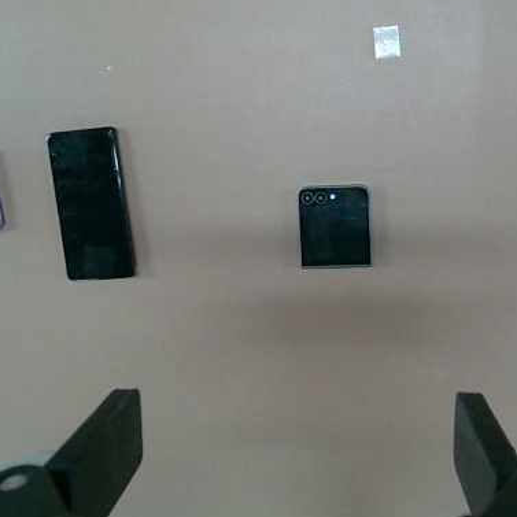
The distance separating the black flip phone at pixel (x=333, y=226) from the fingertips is 37.8 cm.
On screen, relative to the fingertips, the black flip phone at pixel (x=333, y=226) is higher.
